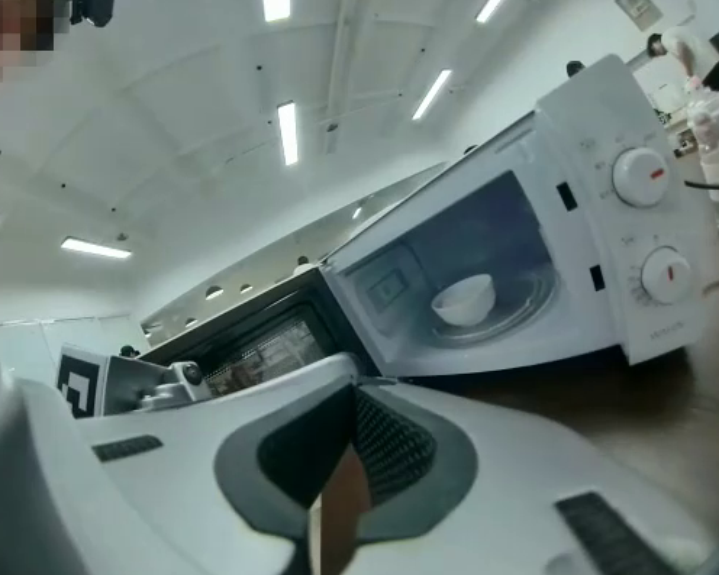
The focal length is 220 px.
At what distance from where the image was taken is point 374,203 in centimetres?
453.6

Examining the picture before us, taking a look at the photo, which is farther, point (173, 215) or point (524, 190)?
point (173, 215)

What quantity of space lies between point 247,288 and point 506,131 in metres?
4.847

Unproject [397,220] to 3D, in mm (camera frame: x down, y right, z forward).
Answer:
(-76, 45, 242)

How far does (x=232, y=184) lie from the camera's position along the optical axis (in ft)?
10.944

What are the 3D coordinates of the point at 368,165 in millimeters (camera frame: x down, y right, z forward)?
(-2532, 208, 4142)

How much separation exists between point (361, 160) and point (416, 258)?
4.415m

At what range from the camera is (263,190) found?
365.8 cm

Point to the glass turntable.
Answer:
[532, 309]

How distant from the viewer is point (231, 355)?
0.862 ft

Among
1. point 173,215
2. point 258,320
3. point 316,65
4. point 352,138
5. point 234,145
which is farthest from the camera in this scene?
point 352,138

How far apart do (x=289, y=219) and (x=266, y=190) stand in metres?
0.716

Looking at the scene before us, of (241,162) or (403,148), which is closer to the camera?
(241,162)

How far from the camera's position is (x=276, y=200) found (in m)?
3.764

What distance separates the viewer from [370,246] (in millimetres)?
282

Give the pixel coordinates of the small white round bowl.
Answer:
[464, 297]

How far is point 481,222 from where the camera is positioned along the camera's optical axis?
416 mm

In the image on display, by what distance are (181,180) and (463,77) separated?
5.297 meters

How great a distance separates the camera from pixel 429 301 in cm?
50.1
